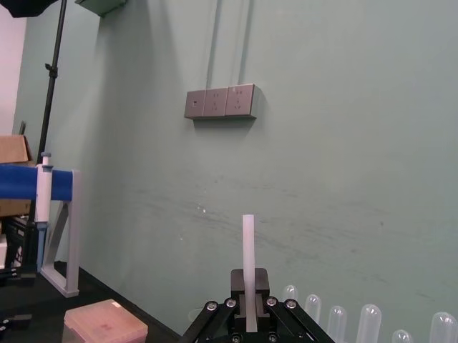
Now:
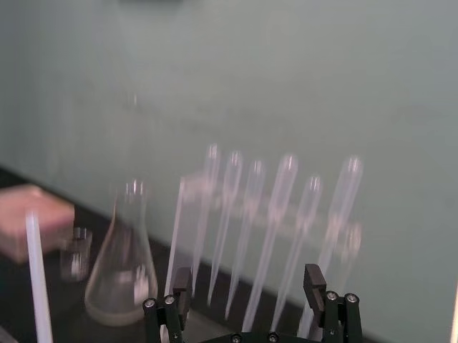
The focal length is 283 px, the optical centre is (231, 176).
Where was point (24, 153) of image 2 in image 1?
[102, 258]
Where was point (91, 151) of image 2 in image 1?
[160, 258]
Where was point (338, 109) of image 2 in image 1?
[407, 222]
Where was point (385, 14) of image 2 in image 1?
[441, 133]
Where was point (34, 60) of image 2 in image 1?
[123, 178]
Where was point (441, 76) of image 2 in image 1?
out of view
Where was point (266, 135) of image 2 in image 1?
[332, 247]
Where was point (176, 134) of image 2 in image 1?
[240, 245]
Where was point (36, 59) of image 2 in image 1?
[125, 178]
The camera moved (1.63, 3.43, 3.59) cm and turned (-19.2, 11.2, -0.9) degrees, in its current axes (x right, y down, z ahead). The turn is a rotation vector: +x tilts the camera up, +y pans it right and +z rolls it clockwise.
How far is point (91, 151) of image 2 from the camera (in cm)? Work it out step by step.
In image 1: (160, 258)
Lens distortion: small
Without the rotation = (160, 258) rotated by (19.2, -11.2, 0.9) degrees = (101, 161)
Disparity in x = 101 - 91 = 10 px
Pixels from centre = 101 - 231 = -130 px
Depth = (focal length × move right - pixels from centre × move ahead) / disparity = (283 × 1.63 - (-130) × 3.59) / 10 = (461.29 - (-466.7)) / 10 = 927.99 / 10 = 92.8 cm
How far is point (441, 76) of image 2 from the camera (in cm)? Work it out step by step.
In image 1: out of view, so can't triangulate
Depth ≈ 48.4 cm
